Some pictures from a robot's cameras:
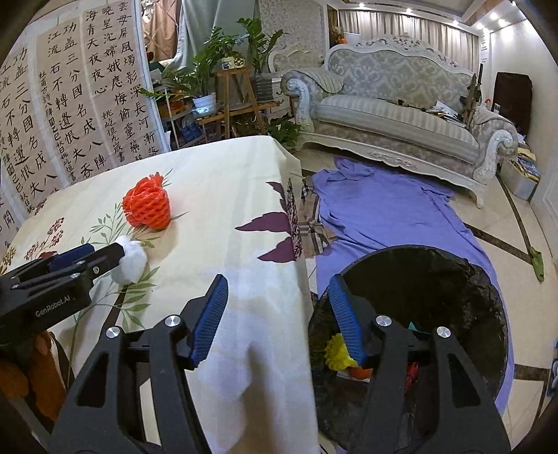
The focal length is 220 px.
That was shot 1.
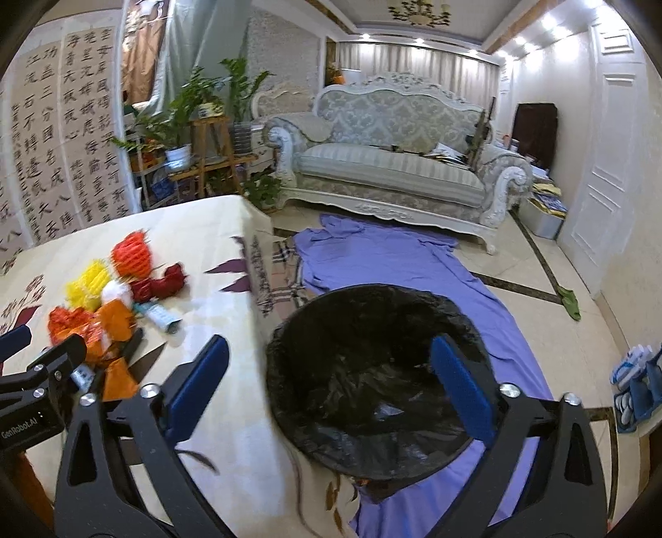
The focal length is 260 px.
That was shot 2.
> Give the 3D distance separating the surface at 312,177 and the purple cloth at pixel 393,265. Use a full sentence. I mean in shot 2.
Going straight from the surface at 312,177 to the purple cloth at pixel 393,265 covers 32.9 in.
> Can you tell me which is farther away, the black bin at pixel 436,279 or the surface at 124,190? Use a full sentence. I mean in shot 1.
Comparing the black bin at pixel 436,279 with the surface at 124,190, the object at greater depth is the surface at 124,190.
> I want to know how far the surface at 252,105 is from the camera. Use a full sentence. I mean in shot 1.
The range from the camera to the surface at 252,105 is 48.3 in.
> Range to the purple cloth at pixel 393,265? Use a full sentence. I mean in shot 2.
The distance from the camera to the purple cloth at pixel 393,265 comes out to 53.1 in.
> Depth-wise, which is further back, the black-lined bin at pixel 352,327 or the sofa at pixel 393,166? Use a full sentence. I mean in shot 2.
Between the sofa at pixel 393,166 and the black-lined bin at pixel 352,327, the one that lies farther from the camera is the sofa.
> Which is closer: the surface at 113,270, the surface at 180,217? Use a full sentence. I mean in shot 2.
Out of the surface at 113,270 and the surface at 180,217, closest to the camera is the surface at 113,270.
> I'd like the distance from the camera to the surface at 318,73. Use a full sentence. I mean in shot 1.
The scene depth at the surface at 318,73 is 56.6 in.
